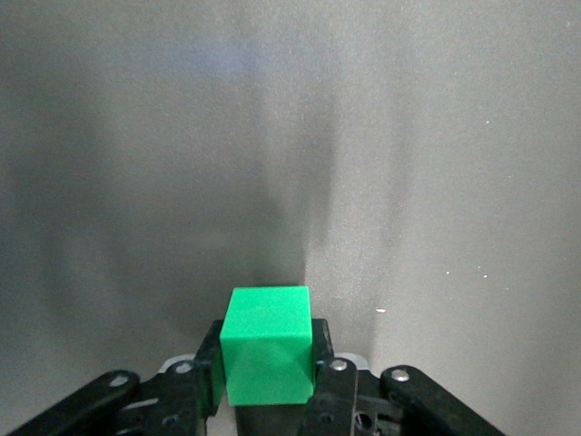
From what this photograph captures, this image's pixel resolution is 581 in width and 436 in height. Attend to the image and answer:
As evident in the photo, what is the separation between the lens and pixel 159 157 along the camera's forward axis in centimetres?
15.3

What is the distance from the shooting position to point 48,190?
0.500ft

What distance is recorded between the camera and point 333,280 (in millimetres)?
181

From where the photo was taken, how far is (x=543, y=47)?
6.08 inches

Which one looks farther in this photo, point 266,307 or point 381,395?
point 266,307

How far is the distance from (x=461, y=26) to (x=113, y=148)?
157 millimetres

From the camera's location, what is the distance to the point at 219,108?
0.489 feet

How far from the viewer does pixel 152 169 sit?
0.154 meters

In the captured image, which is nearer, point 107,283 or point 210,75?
point 210,75

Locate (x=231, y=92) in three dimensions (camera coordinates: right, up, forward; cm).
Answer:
(-2.6, 5.4, 14.7)

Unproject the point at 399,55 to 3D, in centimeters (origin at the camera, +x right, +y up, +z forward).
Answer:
(4.6, 7.1, 14.9)

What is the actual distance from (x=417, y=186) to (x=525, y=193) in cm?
5.8

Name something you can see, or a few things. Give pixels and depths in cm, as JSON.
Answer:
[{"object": "green cube", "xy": [267, 345], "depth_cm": 13.6}]

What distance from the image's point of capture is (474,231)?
0.592 ft

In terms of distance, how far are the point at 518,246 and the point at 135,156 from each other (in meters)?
0.196

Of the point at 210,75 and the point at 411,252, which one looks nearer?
the point at 210,75

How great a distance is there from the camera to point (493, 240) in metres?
0.183

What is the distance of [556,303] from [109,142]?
25.0cm
